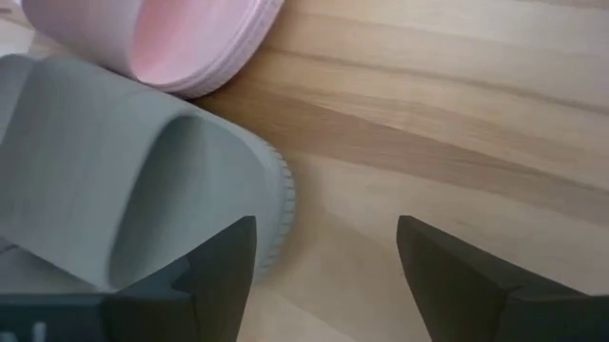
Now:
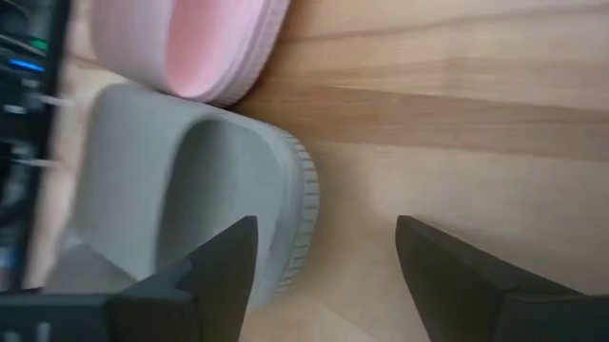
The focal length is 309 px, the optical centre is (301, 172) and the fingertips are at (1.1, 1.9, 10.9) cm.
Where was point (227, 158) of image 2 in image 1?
[199, 156]
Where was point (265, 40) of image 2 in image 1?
[248, 46]
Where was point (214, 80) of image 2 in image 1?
[187, 73]
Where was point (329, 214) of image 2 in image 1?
[299, 218]
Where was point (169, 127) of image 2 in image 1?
[148, 119]
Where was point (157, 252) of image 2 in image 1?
[112, 252]
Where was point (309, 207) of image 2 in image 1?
[288, 211]
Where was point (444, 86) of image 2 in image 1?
[405, 123]
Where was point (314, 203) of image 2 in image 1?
[291, 208]
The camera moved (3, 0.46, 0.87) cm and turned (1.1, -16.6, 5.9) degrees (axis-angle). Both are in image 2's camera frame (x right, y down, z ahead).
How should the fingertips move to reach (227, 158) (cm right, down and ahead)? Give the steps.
In image 1: (199, 156)
Lens distortion: small
Without the rotation = (199, 156) rotated by (-1.1, 16.6, -5.9) degrees = (291, 168)
Disparity in x = 291 - 227 = 64 px
Pixels from centre = 291 - 301 = -10 px
Depth = (focal length · move right - pixels from centre · move ahead) / disparity = (309 · 3 - (-10) · 0.87) / 64 = (927 - (-8.7)) / 64 = 935.7 / 64 = 14.6 cm
Right of the camera = (x - centre x) · depth / focal length = (227 - 301) · 14.6 / 309 = -3.5 cm
Down from the camera = (y - centre y) · depth / focal length = (158 - 172) · 14.6 / 309 = -0.7 cm
Offset = (right, down, depth) - fingertips = (-3.5, -0.7, 14.6) - (1.1, 1.9, 10.9) = (-4.6, -2.6, 3.7) cm
Is that point where the fingertips would close? no
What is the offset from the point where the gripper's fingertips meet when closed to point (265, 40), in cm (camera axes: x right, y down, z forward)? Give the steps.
In image 1: (248, 46)
Lens distortion: small
Without the rotation = (248, 46) rotated by (-1.1, 16.6, -5.9) degrees = (326, 56)
Disparity in x = 326 - 265 = 61 px
Pixels from centre = 326 - 301 = 25 px
Depth = (focal length · move right - pixels from centre · move ahead) / disparity = (309 · 3 - 25 · 0.87) / 61 = (927 - 21.75) / 61 = 905.25 / 61 = 14.8 cm
Right of the camera = (x - centre x) · depth / focal length = (265 - 301) · 14.8 / 309 = -1.7 cm
Down from the camera = (y - centre y) · depth / focal length = (40 - 172) · 14.8 / 309 = -6.3 cm
Offset = (right, down, depth) - fingertips = (-1.7, -6.3, 14.8) - (1.1, 1.9, 10.9) = (-2.8, -8.2, 3.9) cm
Is that point where the fingertips would close? no
